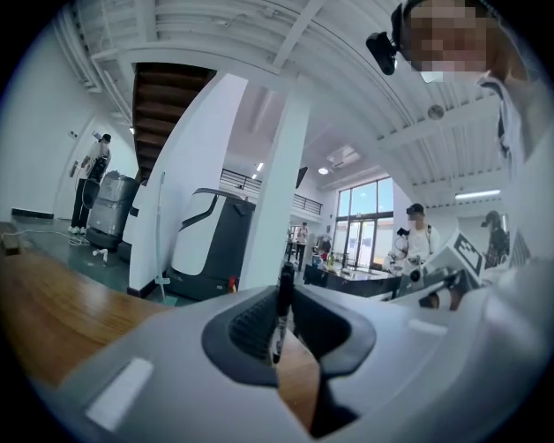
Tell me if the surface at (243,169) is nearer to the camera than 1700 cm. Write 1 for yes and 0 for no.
1

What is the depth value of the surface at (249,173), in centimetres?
Roughly 702.1 cm.

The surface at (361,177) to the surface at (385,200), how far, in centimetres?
It comes to 170.2 cm.

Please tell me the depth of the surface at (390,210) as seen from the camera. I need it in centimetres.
I'd say 465.2 cm.

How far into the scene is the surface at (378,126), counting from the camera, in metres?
1.429 m, roughly.

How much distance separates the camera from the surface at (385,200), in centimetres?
It's 495.4 cm away.

